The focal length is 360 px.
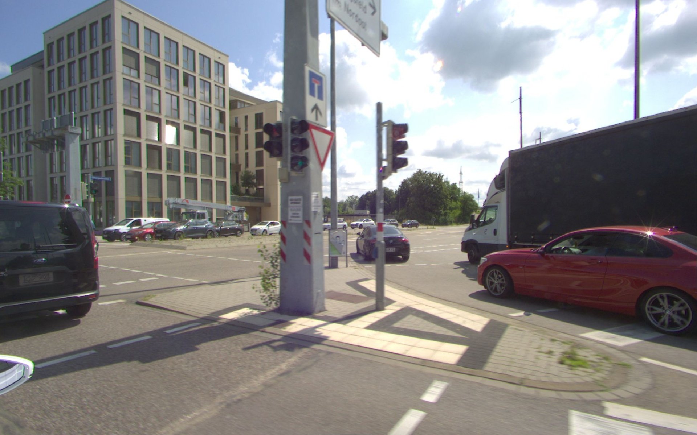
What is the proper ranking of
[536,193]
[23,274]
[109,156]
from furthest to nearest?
1. [109,156]
2. [536,193]
3. [23,274]

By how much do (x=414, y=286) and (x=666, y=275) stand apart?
4.66m

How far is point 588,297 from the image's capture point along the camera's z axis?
5660mm

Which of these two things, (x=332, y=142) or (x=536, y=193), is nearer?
(x=332, y=142)

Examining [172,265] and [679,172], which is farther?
[172,265]

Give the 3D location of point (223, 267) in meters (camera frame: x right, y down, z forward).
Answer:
(-4.22, 1.41, 11.95)

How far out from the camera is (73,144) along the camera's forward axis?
17.6 metres

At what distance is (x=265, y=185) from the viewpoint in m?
68.7

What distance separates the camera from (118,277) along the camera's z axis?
971 cm

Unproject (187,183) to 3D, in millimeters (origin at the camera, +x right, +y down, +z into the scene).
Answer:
(-22774, -5535, 50198)

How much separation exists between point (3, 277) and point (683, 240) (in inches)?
355

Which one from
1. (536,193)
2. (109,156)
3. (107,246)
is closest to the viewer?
(107,246)

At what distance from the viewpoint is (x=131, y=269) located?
11.2m

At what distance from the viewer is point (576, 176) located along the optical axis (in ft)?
30.4

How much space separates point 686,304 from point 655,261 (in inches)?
24.2

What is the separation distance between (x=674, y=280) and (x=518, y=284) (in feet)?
7.48

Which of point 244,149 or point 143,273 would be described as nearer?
point 143,273

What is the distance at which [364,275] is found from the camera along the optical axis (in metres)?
10.3

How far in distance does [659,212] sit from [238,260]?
12915 millimetres

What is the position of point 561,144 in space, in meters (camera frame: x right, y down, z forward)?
(5.81, -2.10, 9.73)

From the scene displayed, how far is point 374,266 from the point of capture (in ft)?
40.9

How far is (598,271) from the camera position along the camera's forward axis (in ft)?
18.2

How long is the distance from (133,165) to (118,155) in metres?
1.92
